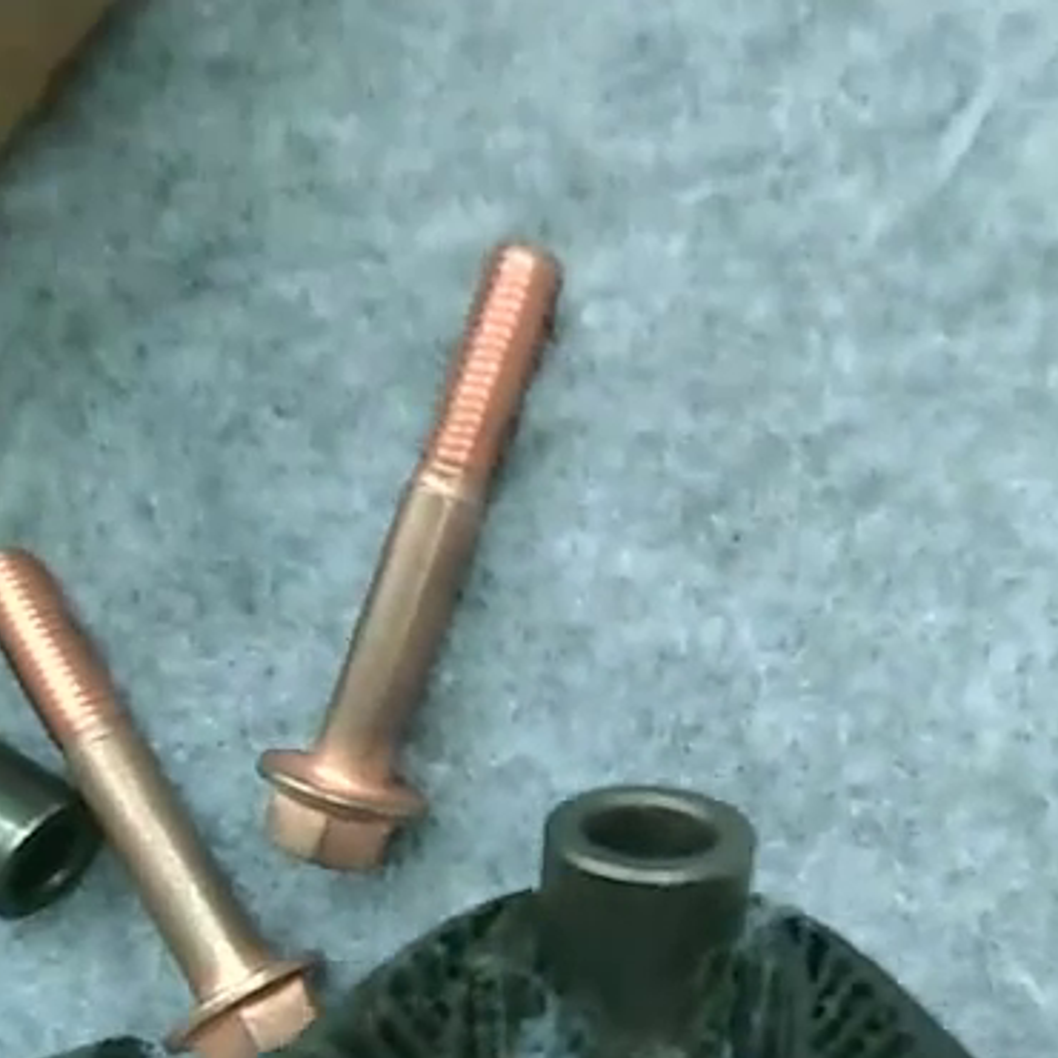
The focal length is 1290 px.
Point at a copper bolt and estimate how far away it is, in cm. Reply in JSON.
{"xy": [341, 802], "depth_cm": 15.0}
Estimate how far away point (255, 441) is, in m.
0.167
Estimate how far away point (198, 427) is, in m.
0.169
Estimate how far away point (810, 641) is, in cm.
15.2
